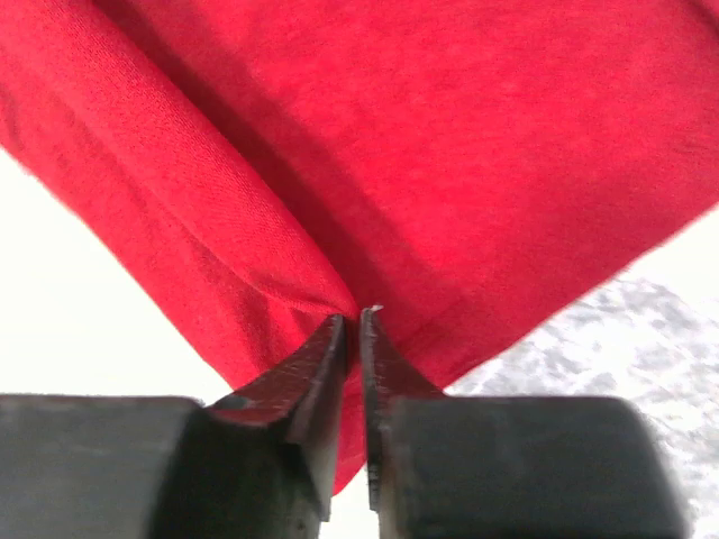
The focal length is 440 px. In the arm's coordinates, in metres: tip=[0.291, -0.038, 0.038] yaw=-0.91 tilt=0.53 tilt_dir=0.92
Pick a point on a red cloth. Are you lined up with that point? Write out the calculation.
Red cloth: at (453, 163)
Spot straight below the gripper: (358, 309)
Gap right in the image: about 0.031 m
Gap up in the image: about 0.049 m
Image right, in the arm's axes = (cos(yaw), sin(yaw)) = (cos(-0.91), sin(-0.91)) = (0.614, -0.790)
Image up, in the arm's axes = (-sin(yaw), cos(yaw)) = (0.790, 0.614)
Move = gap right * image right + gap up * image up = 0.031 * (0.614, -0.790) + 0.049 * (0.790, 0.614) = (0.058, 0.006) m
Target = tip + move = (0.291, -0.038) + (0.058, 0.006) = (0.349, -0.032) m
Length of the move = sqrt(0.058^2 + 0.006^2) = 0.058 m
Lined up (within 0.02 m)? 0.058 >= 0.02, so no
